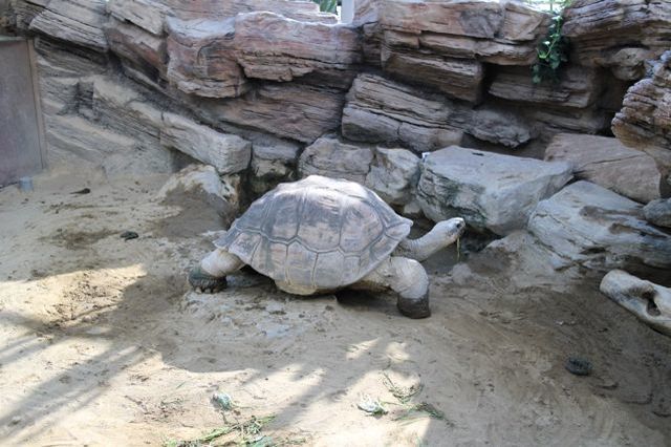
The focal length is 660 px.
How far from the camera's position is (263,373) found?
157 inches

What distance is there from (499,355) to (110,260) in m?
3.35

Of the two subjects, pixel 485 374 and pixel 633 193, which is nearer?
pixel 485 374

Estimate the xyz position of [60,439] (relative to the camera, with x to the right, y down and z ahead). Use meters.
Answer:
(-1.41, 1.11, 3.40)

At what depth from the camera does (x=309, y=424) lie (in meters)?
3.52

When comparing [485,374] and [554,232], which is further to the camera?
[554,232]

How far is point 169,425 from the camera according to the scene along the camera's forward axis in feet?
11.6

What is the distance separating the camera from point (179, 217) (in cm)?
659

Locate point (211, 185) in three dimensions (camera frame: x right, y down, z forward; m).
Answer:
(-1.32, -0.41, 7.08)

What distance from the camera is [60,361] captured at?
4.12m

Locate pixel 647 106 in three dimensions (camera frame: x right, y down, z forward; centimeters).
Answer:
(199, -75, 423)

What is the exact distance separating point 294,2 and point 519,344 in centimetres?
510

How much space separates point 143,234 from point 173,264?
0.76m

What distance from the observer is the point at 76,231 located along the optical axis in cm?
627

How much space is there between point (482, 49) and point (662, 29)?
1525 mm

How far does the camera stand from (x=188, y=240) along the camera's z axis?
6117mm

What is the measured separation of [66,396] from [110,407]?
30 centimetres

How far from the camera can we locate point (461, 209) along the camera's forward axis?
5930 millimetres

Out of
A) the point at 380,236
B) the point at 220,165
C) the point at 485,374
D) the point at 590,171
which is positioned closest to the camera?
the point at 485,374

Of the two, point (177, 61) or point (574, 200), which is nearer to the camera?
point (574, 200)

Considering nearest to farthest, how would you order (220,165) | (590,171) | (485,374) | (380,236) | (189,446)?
(189,446) < (485,374) < (380,236) < (590,171) < (220,165)

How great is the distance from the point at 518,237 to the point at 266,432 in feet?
10.1

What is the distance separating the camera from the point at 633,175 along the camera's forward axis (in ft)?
18.1
